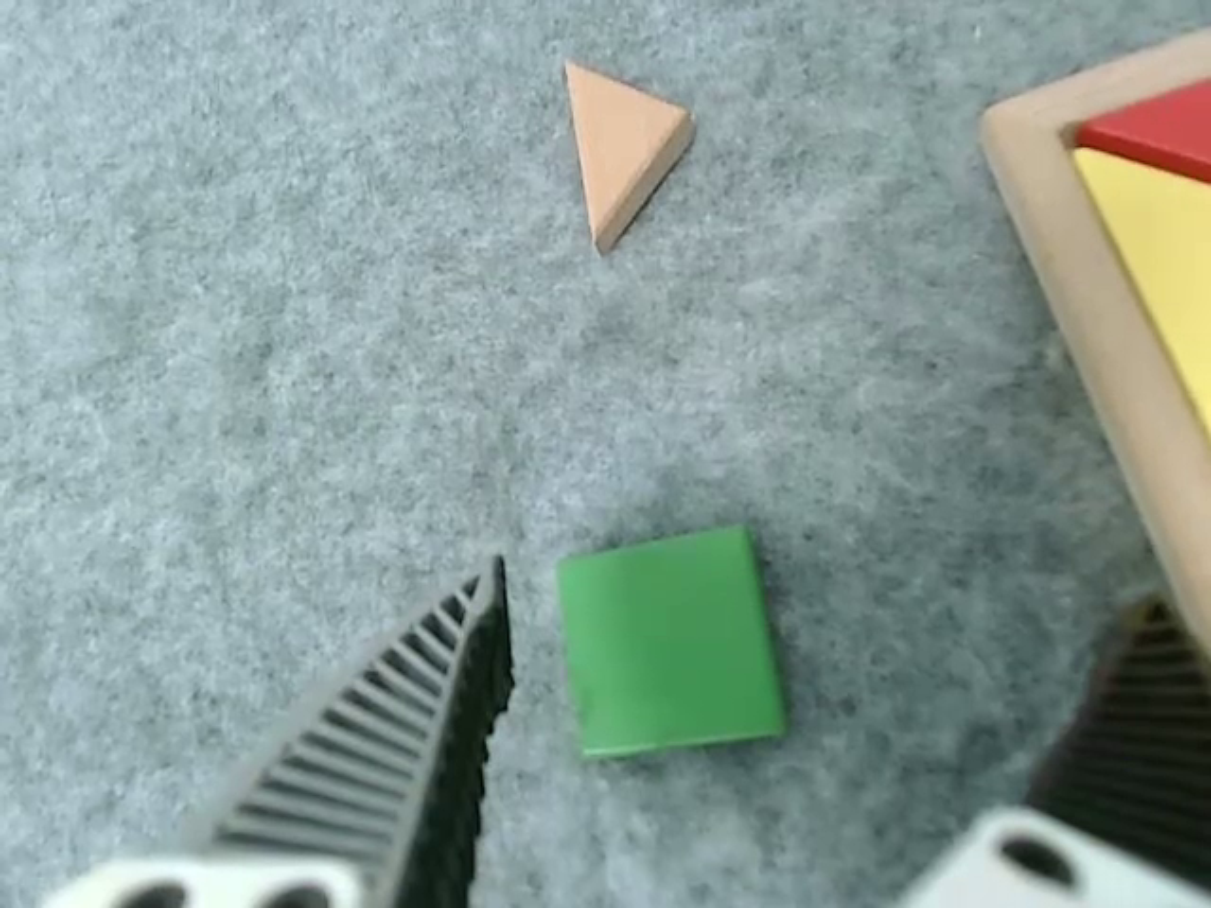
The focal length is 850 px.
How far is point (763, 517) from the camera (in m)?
0.154
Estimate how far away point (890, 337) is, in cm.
15.6
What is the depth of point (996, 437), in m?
0.146
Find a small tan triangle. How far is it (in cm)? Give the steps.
Position in the image: (623, 137)
Edge pixels: (580, 158), (690, 140)
Size in pixels = √((690 - 580)² + (158 - 140)²) = 111 px
True size ≈ 2.3 cm
Depth = focal length · true size / size in pixels = 850 · 2.3 / 111 = 17.6 cm
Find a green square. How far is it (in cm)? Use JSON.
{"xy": [672, 644], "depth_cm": 14.5}
